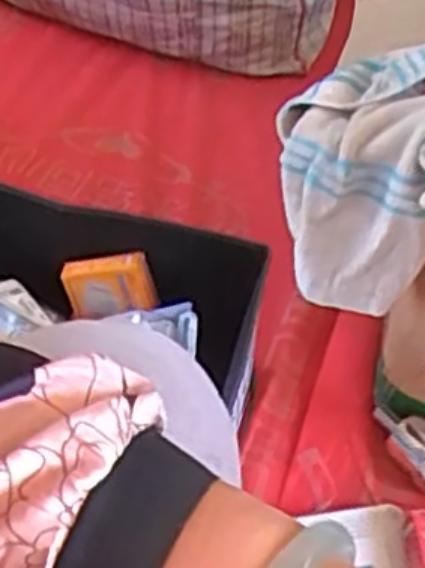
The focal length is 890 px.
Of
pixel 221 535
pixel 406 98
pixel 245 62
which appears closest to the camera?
pixel 221 535

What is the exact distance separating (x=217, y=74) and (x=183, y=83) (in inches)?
2.29

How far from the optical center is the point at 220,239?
85.2 cm

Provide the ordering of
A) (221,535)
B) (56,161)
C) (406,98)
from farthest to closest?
1. (56,161)
2. (406,98)
3. (221,535)

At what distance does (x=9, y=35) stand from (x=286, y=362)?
2.504ft

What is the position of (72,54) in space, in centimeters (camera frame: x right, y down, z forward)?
(-22.3, -36.6, 138.1)

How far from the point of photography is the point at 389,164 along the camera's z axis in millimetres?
712

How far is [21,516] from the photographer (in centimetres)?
30.5

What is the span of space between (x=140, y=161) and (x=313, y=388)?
0.432m

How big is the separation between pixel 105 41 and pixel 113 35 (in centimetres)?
2.3

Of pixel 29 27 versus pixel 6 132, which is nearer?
pixel 6 132

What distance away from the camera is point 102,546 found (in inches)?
12.06

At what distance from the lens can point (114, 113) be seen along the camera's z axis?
127.9cm

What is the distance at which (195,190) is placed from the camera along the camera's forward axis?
3.871ft

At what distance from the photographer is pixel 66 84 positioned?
4.376 feet

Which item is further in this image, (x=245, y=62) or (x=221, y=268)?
(x=245, y=62)

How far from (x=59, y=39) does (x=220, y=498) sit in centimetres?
120.5

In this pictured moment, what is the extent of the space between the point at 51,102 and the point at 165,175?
0.775 ft

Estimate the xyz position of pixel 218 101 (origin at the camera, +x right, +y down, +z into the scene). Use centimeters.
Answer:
(0.9, -27.4, 131.3)

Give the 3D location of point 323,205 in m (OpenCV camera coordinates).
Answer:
(0.095, -0.068, 0.759)

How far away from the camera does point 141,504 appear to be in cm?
31.1

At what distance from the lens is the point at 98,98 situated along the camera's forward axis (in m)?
1.308

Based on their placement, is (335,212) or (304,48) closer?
(335,212)
